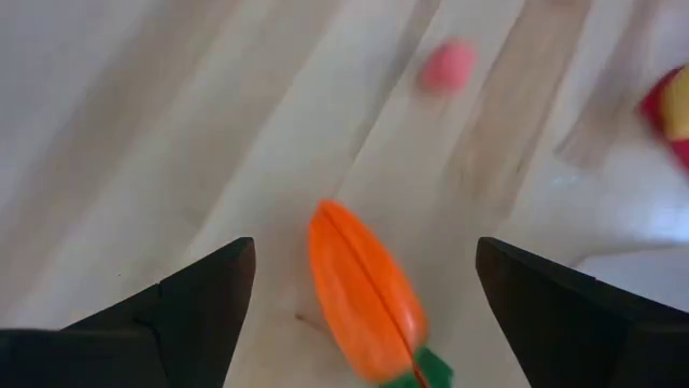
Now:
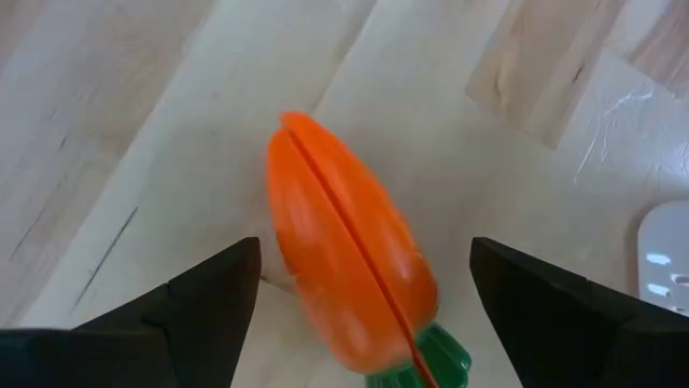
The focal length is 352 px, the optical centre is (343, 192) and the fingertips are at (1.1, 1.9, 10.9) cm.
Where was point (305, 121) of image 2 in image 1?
[335, 204]
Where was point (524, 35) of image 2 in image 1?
[482, 139]
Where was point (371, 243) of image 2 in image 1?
[383, 290]
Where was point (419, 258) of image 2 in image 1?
[417, 301]
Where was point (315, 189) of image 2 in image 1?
[344, 251]
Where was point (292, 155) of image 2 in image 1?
[326, 228]
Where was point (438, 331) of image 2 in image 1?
[430, 353]
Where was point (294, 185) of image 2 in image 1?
[330, 249]
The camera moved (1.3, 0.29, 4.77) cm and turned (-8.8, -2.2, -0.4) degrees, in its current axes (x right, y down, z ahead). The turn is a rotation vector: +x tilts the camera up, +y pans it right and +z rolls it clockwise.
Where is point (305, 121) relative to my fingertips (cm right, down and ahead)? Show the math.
Match in image 1: (335, 204)
Lens distortion: small
With the camera's turn undone = (335, 204) rotated by (8.8, 2.2, 0.4) degrees = (349, 150)
Shift in x = 349 - 305 = 44 px
Pixels from centre = 349 - 343 = 6 px
Depth = (focal length × move right - pixels from centre × move ahead) / shift = (352 × 1.3 - 6 × 4.77) / 44 = (457.6 - 28.62) / 44 = 428.98 / 44 = 9.7 cm
Right of the camera = (x - centre x) × depth / focal length = (305 - 343) × 9.7 / 352 = -1.0 cm
Down from the camera = (y - centre y) × depth / focal length = (121 - 192) × 9.7 / 352 = -2.0 cm
Offset = (right, down, depth) - fingertips = (-1.0, -2.0, 9.7) - (1.1, 1.9, 10.9) = (-2.1, -3.9, -1.2) cm
Would the fingertips close on that exact spot? no
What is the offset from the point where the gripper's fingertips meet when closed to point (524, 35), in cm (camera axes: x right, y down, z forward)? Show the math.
Match in image 1: (482, 139)
Lens distortion: small
With the camera's turn undone = (482, 139) rotated by (8.8, 2.2, 0.4) degrees = (504, 82)
Shift in y = 82 - 35 = 47 px
Pixels from centre = 82 - 192 = -110 px
Depth = (focal length × move down - pixels from centre × move ahead) / shift = (352 × 0.29 - (-110) × 4.77) / 47 = (102.08 - (-524.7)) / 47 = 626.78 / 47 = 13.3 cm
Right of the camera ≈ 7.0 cm
Down from the camera ≈ -6.0 cm
Offset = (right, down, depth) - fingertips = (7.0, -6.0, 13.3) - (1.1, 1.9, 10.9) = (5.9, -7.9, 2.4) cm
Would the fingertips close on that exact spot? no
